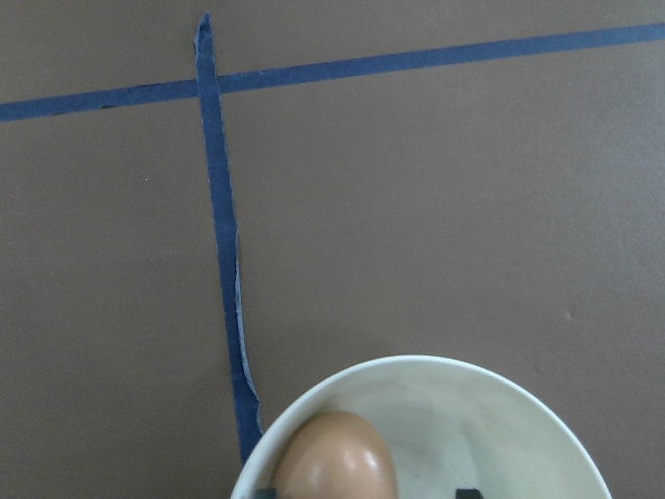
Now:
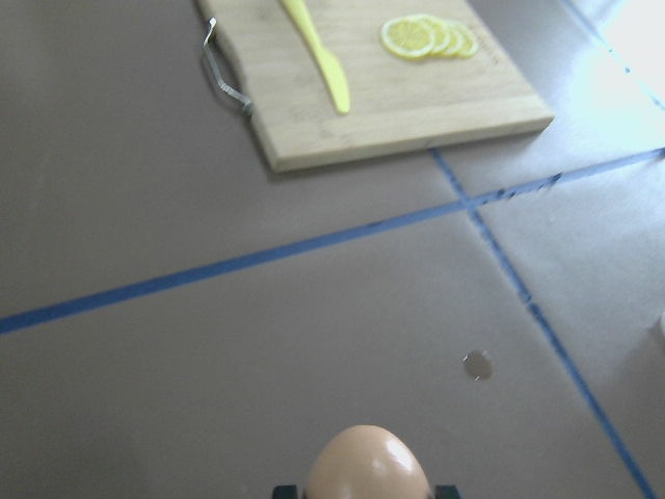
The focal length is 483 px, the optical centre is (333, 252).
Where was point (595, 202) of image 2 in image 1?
out of view
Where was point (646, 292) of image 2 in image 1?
out of view
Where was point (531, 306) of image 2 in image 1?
out of view
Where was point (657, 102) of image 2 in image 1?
out of view
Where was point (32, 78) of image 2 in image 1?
out of view
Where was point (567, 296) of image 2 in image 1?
out of view
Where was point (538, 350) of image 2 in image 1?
out of view
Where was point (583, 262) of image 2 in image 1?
out of view
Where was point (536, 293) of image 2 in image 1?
out of view
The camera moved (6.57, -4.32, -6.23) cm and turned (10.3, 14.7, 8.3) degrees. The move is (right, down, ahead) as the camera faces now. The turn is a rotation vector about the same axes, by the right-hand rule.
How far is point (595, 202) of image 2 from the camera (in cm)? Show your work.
In image 1: out of view, so can't triangulate
Depth by eye: about 43.1 cm
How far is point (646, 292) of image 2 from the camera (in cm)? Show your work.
In image 1: out of view, so can't triangulate
Depth by eye: about 39.5 cm
